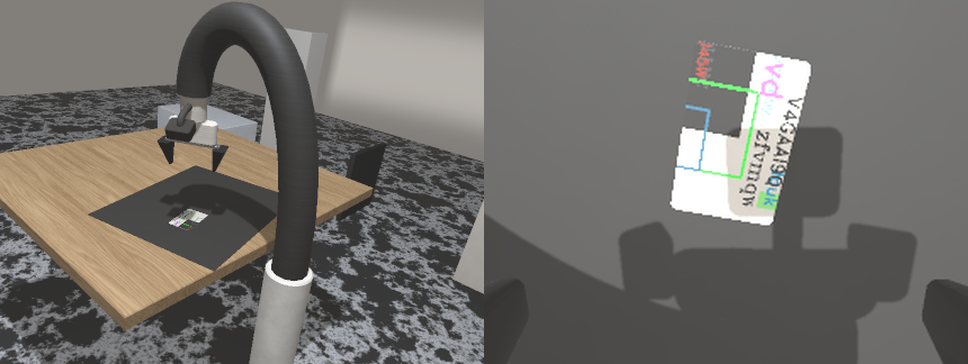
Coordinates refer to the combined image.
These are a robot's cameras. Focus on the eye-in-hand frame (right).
Operator: How deep is the card relative to the fingertips, in the gripper's pointing direction (millimetres)? Return JSON.
Robot: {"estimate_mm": 129}
Operator: If I wanted my jaws lined up with the card, how far would I slide sideways (millimetres)? Return JSON. Use signs: + is right.
Robot: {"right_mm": 5}
Operator: vertical distance from gripper axis to the card (end-effector frame) (millimetres)? Return JSON. Positive means down.
Robot: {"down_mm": -9}
